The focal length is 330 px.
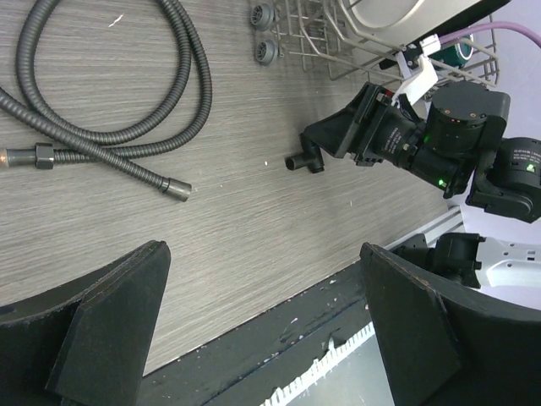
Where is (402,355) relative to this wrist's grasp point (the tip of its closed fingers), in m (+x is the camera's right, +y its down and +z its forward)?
(0.044, 0.028, -0.048)

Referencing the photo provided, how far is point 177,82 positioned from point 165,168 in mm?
101

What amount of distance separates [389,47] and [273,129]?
0.188 m

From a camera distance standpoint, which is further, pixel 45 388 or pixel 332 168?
pixel 332 168

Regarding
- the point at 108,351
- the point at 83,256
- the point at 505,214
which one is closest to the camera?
the point at 108,351

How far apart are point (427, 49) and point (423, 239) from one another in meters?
0.422

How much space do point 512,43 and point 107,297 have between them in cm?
84.5

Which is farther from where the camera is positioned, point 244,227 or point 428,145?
point 244,227

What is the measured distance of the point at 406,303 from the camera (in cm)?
9.9

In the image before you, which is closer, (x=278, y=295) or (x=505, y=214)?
(x=505, y=214)

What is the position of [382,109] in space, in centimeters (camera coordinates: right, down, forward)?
(13.2, -11.3, 39.3)

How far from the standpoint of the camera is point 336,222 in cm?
53.5

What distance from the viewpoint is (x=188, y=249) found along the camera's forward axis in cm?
37.7

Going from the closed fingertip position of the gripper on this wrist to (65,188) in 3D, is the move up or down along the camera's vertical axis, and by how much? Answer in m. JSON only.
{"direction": "up", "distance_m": 0.034}

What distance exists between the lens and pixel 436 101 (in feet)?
1.052

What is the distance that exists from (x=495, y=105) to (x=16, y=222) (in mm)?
442

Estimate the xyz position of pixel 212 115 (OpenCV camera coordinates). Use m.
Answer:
(-0.073, -0.112, 0.415)

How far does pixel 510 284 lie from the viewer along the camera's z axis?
48.2 centimetres

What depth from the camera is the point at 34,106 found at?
0.292 metres

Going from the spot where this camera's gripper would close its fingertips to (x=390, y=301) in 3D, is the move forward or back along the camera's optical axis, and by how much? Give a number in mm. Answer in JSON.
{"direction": "back", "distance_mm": 38}

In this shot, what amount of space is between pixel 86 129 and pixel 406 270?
32.9 cm

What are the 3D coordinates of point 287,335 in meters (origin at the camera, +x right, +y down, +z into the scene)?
(0.022, 0.178, 0.451)

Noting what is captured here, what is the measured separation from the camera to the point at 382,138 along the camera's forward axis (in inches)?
15.94

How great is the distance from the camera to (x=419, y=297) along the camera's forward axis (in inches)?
3.54

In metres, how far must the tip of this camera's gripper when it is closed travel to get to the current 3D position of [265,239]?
0.298

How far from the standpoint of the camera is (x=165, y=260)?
145 millimetres

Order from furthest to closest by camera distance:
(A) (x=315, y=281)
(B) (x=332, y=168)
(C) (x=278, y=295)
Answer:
1. (B) (x=332, y=168)
2. (A) (x=315, y=281)
3. (C) (x=278, y=295)
